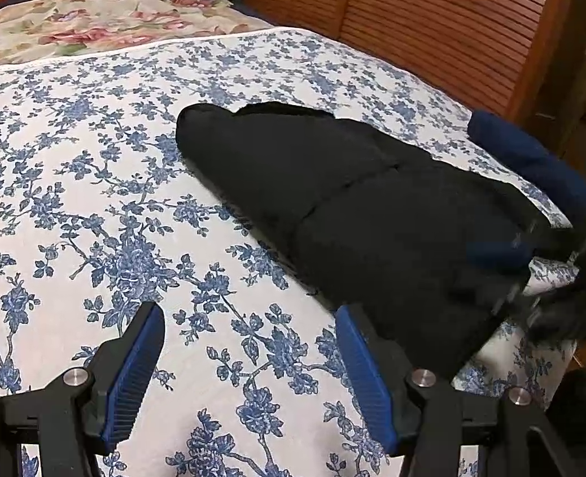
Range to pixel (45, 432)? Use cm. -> 5.0 centimetres
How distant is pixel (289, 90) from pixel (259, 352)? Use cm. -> 47.1 centimetres
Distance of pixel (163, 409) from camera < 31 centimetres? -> yep
